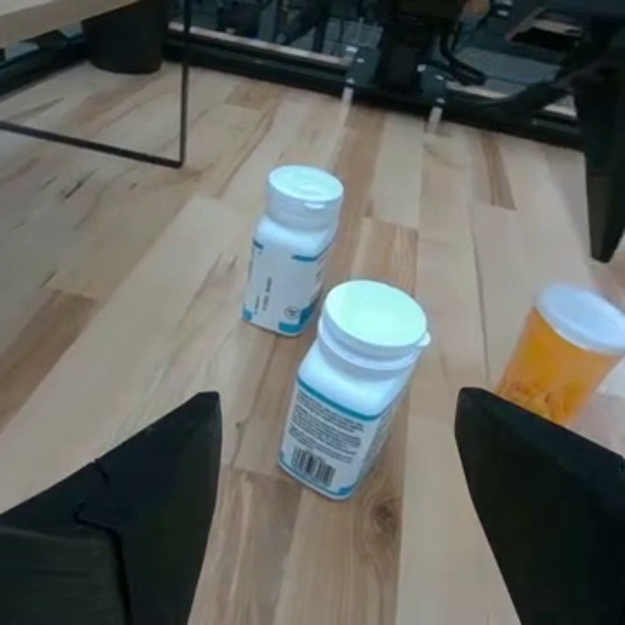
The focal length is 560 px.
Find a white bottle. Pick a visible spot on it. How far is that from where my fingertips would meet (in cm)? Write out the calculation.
Where the fingertips would meet: pixel (338, 416), depth: about 11.0 cm
White bottle: pixel (372, 337), depth: about 19.8 cm
Ahead = object depth - fingertip depth = 19.8 - 11.0 = 8.8 cm
Right of the fingertips: about 2.0 cm
Down from the fingertips: about -1.2 cm
Straight-line distance = sqrt(ahead^2 + right^2 + down^2) = sqrt(8.8^2 + 2.0^2 + (-1.2)^2) = 9.1 cm
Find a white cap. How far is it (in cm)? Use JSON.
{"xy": [580, 315], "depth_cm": 25.6}
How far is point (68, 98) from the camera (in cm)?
55.4
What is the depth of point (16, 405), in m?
0.254
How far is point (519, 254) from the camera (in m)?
0.442
